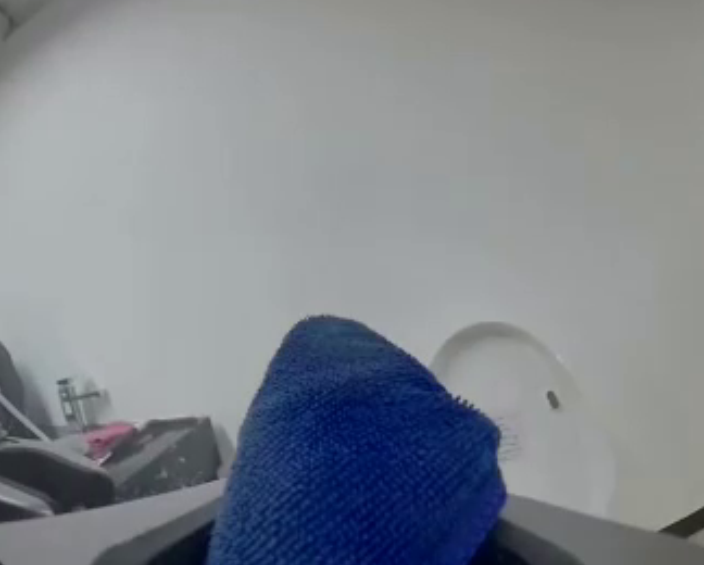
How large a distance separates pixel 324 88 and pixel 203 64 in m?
0.354

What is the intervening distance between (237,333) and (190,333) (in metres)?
0.133

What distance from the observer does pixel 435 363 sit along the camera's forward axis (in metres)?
0.613

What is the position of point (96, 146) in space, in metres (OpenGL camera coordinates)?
(-0.738, 0.408, -0.781)

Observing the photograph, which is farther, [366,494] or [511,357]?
[511,357]

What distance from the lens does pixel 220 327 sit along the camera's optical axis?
77.1cm

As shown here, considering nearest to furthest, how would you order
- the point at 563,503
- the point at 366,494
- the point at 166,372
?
the point at 366,494
the point at 563,503
the point at 166,372

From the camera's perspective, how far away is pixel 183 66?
76.4 cm

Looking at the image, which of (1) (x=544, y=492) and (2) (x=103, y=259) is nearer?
(1) (x=544, y=492)

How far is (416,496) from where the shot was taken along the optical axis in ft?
0.178

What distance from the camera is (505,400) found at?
596 millimetres

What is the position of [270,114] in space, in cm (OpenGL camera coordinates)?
(-19.8, 41.7, -75.3)

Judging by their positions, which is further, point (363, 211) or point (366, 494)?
point (363, 211)

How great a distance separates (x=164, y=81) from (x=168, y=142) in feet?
0.637

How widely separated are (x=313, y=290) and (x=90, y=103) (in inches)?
35.93

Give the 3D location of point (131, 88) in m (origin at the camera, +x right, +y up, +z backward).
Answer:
(-0.630, 0.573, -0.772)

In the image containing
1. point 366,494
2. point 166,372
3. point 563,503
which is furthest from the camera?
point 166,372

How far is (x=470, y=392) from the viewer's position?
1.977 feet

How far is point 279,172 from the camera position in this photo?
2.476 ft

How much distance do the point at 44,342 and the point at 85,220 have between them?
1.406ft

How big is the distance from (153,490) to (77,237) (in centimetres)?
73.5

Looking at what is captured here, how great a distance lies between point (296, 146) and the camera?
29.59 inches

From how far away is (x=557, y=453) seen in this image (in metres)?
0.564
